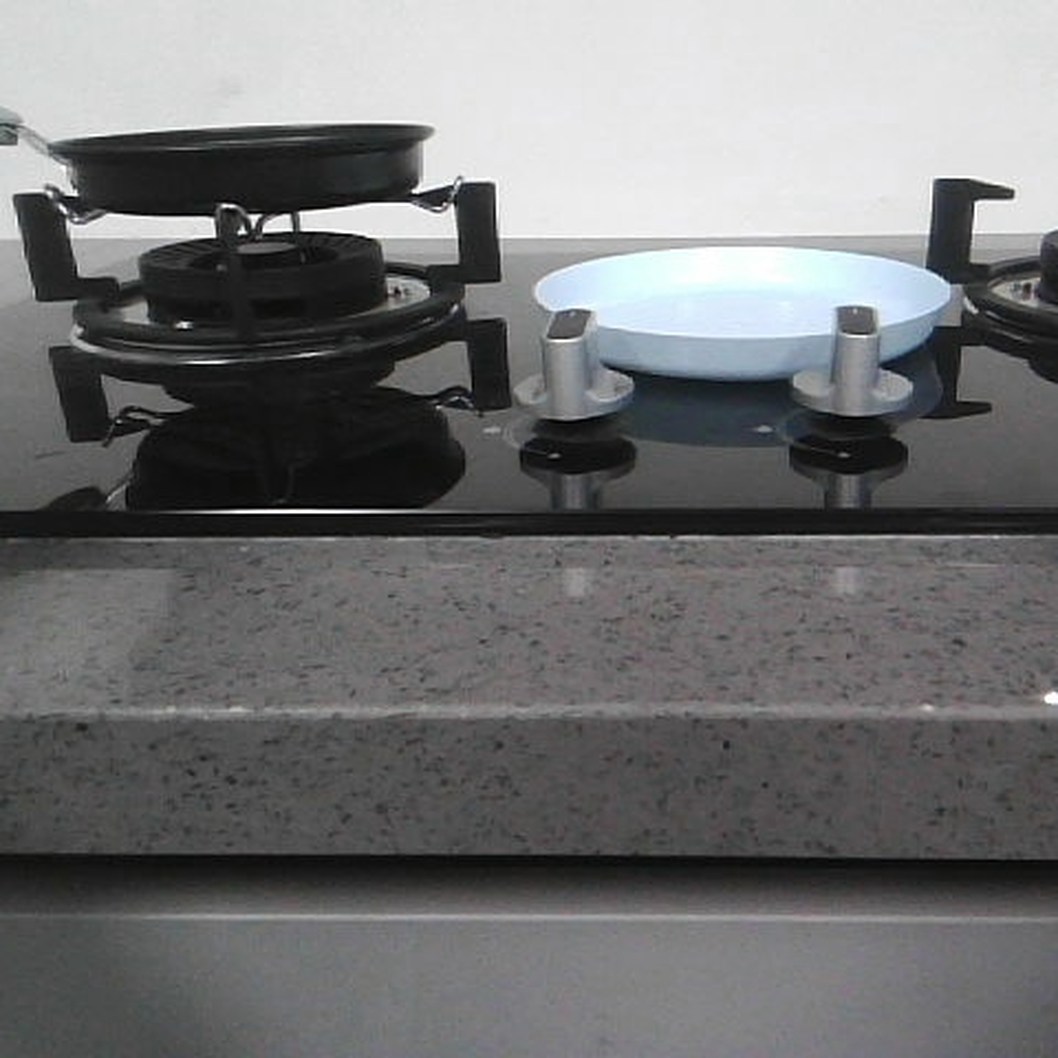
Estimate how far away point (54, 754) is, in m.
0.239
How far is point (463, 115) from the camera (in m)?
0.762
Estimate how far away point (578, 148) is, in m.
0.767
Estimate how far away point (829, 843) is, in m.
0.245
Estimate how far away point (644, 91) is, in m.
0.754
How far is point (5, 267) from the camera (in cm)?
81.0
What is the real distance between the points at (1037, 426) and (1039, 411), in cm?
1.2
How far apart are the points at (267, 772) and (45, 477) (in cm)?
76.3
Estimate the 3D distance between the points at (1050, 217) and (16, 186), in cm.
75.0
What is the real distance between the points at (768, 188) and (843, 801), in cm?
61.2
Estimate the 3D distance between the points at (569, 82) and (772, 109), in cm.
14.2
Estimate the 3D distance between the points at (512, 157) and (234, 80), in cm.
19.8
